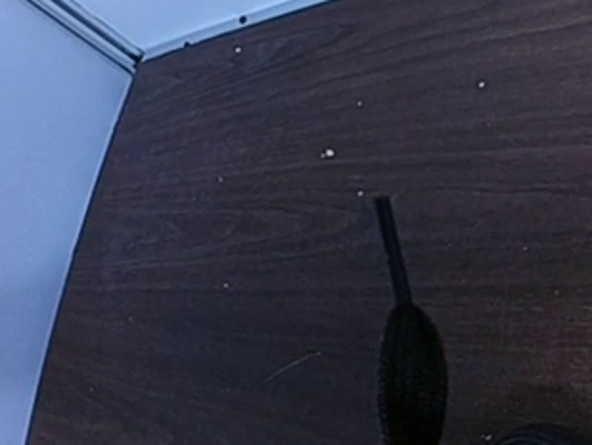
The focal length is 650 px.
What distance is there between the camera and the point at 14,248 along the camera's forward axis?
731mm

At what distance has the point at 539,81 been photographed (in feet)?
1.396

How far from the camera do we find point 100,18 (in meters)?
0.796

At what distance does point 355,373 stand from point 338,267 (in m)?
0.083

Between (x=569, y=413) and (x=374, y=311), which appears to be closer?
(x=569, y=413)

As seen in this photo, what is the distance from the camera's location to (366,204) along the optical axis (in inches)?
19.10

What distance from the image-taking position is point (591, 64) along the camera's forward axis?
0.402 meters

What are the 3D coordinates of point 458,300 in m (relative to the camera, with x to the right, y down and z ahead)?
(0.103, 0.051, 0.406)

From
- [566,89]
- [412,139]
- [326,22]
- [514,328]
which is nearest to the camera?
[514,328]

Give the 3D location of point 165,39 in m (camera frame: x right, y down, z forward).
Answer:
(-0.172, -0.231, 0.807)

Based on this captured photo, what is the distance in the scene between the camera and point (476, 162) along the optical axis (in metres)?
0.435

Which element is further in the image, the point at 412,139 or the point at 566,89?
the point at 412,139

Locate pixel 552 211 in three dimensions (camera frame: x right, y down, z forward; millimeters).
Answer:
(160, -5, 385)

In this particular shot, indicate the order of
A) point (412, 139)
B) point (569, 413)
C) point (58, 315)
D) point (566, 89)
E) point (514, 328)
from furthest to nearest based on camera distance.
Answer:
point (58, 315)
point (412, 139)
point (566, 89)
point (514, 328)
point (569, 413)

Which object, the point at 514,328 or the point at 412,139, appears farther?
the point at 412,139

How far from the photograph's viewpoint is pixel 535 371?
14.02 inches

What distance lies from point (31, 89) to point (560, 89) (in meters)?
0.621

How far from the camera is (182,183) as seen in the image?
646 mm

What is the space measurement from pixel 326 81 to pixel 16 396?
0.515 metres

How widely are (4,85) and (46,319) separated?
0.284 m

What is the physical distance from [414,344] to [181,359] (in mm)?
477

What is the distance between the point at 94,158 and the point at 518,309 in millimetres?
616

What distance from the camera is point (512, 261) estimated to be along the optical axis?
1.281 feet
